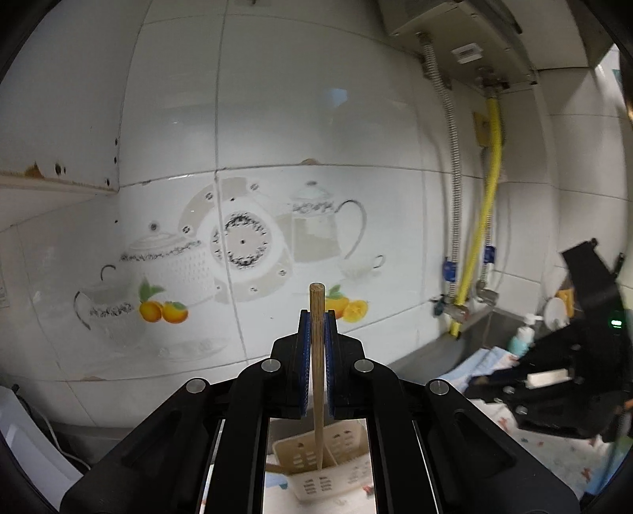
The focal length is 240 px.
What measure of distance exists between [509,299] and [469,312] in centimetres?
26.6

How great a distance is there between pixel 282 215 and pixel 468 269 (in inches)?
15.87

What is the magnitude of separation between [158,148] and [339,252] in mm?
271

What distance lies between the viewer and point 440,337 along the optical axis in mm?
489

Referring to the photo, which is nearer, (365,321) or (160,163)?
(160,163)

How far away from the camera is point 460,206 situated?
0.371m

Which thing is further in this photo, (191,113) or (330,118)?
(330,118)

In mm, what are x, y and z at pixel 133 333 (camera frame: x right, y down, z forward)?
(-237, 99, 233)

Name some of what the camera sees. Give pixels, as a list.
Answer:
- cream slotted utensil holder [336, 466]
- wooden chopstick [316, 356]

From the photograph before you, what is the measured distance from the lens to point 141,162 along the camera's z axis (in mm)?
208

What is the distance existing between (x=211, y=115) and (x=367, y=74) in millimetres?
248

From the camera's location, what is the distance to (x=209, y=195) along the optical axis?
0.252 meters

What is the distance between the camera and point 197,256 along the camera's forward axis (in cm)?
25.8

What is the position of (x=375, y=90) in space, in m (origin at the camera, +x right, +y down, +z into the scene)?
(0.089, -0.261, 0.314)

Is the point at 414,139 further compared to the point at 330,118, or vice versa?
the point at 414,139

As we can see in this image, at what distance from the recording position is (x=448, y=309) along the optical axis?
0.431 meters

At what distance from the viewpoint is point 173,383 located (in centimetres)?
26.5

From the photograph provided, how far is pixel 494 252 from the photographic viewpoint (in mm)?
441
